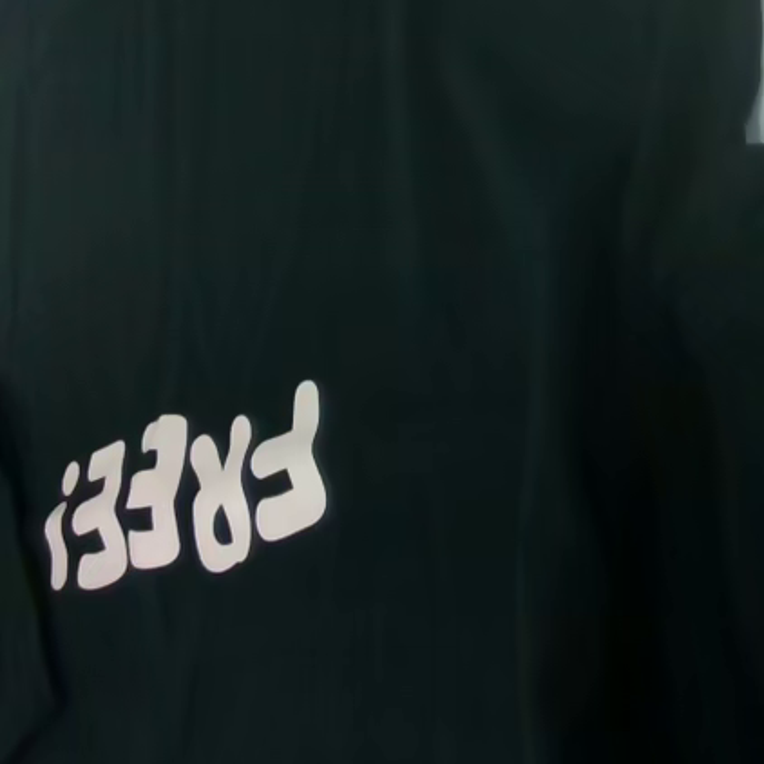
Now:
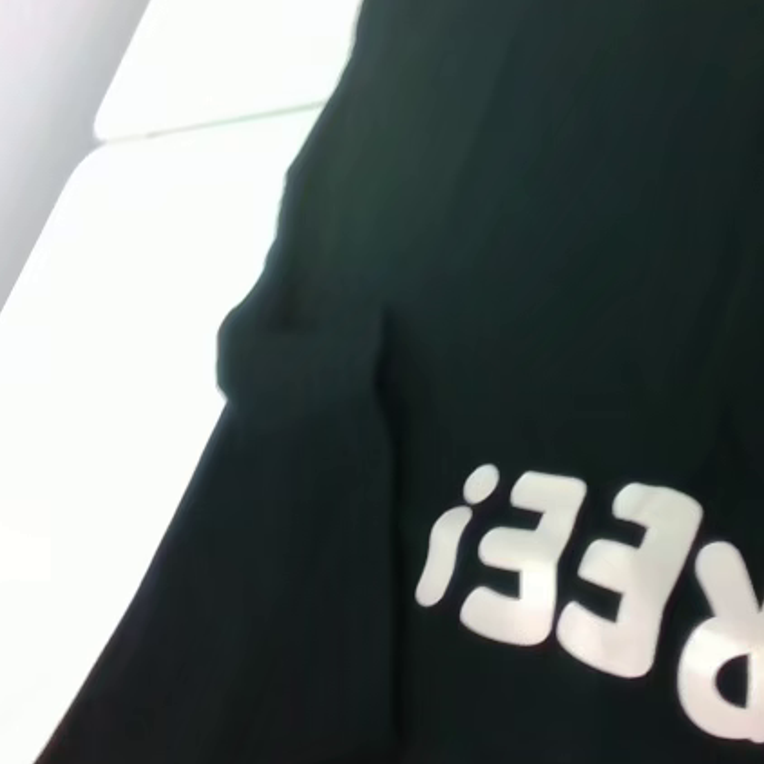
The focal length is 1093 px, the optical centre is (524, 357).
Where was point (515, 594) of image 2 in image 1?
[102, 547]
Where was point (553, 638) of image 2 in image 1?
[129, 563]
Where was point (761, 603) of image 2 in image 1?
[223, 463]
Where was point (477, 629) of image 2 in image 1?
[90, 586]
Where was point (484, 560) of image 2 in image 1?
[77, 533]
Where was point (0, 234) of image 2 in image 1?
out of view
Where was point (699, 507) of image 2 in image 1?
[184, 419]
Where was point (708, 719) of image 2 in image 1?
[216, 562]
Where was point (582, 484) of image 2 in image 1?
[122, 443]
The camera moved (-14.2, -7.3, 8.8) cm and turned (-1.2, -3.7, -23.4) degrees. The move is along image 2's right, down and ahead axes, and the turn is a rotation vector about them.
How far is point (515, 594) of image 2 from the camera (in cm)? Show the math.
Same point in image 1: (102, 547)
Lens distortion: small
With the camera's turn undone = (102, 547) rotated by (1.2, 3.7, 23.4) degrees = (145, 356)
Shift in x = 145 - 515 = -370 px
Pixels from centre = 145 - 524 = -379 px
Depth = (focal length * move right - pixels from centre * move ahead) / shift = (1093 * (-14.2) - (-379) * 8.8) / (-370) = (-15520.6 - (-3335.2)) / (-370) = -12185.4 / (-370) = 32.9 cm
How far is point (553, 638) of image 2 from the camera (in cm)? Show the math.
Same point in image 1: (129, 563)
Lens distortion: small
With the camera's turn undone = (129, 563) rotated by (1.2, 3.7, 23.4) degrees = (163, 380)
Shift in x = 163 - 553 = -390 px
Pixels from centre = 163 - 524 = -361 px
Depth = (focal length * move right - pixels from centre * move ahead) / shift = (1093 * (-14.2) - (-361) * 8.8) / (-390) = (-15520.6 - (-3176.8)) / (-390) = -12343.8 / (-390) = 31.7 cm
